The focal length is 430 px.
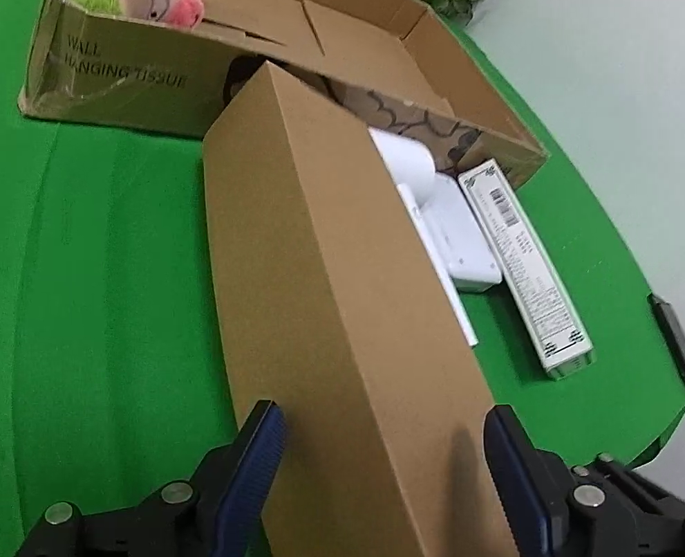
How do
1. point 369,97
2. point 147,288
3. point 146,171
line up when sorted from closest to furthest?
1. point 147,288
2. point 146,171
3. point 369,97

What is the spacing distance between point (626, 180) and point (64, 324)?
2.685ft

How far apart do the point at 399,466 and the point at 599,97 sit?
85.2 centimetres

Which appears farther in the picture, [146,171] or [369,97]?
[369,97]

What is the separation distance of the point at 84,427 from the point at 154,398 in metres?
0.031

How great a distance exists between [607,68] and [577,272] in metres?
0.540

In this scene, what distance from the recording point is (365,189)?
18.2cm

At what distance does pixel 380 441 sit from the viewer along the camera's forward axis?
0.334ft

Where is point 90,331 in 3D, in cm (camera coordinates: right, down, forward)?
(-10.1, 2.0, 14.6)

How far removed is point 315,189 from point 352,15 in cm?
46.1

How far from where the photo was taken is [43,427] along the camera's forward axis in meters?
0.117

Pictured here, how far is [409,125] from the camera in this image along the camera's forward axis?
285mm

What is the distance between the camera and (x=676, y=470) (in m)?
0.507

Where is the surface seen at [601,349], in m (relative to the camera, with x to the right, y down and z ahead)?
(0.256, 0.070, 0.358)

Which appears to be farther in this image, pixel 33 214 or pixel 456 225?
pixel 456 225

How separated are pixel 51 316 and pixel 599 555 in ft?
0.611

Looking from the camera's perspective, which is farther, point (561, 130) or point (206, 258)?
point (561, 130)

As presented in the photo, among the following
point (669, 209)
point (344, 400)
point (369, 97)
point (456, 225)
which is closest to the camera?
point (344, 400)

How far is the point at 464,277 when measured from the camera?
0.277 meters

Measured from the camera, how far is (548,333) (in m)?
0.265

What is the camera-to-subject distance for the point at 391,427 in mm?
106

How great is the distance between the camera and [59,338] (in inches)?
5.41

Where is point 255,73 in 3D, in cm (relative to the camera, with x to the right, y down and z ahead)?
(-4.6, -10.4, 19.4)
